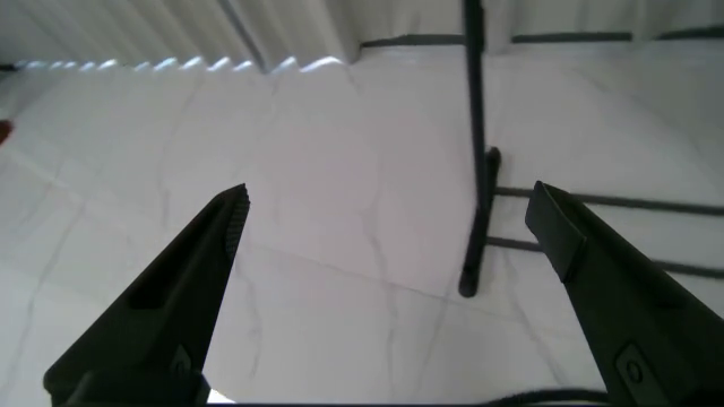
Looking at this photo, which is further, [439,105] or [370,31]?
[370,31]

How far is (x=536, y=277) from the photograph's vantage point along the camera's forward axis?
0.769 meters

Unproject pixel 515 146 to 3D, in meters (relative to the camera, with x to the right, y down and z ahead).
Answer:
(0.419, -0.161, 0.978)

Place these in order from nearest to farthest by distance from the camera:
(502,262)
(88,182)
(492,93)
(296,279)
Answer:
(502,262) → (296,279) → (492,93) → (88,182)

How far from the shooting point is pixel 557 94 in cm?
103.4

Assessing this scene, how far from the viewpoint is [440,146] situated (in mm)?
1056

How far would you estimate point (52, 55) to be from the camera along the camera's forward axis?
2214 mm

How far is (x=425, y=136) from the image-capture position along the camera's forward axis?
3.578ft

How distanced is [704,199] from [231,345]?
1.090m

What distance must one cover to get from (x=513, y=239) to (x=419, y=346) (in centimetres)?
32.2

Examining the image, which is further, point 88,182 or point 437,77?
point 88,182

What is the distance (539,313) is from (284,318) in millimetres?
563

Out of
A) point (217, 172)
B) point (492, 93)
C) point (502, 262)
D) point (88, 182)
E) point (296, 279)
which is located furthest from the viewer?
point (88, 182)

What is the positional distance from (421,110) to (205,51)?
1080 mm

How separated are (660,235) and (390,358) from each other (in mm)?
611

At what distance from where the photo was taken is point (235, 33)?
4.633 ft

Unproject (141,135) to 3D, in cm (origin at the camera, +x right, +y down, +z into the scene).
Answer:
(-93.5, -30.8, 156.3)

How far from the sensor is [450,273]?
832 mm

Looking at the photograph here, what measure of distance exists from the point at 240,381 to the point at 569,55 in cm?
127.8

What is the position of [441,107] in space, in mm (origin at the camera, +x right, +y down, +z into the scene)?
(258, -307, 1139)

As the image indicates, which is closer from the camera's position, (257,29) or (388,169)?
(388,169)

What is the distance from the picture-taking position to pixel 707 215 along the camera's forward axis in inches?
29.06

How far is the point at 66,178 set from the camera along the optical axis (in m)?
1.549
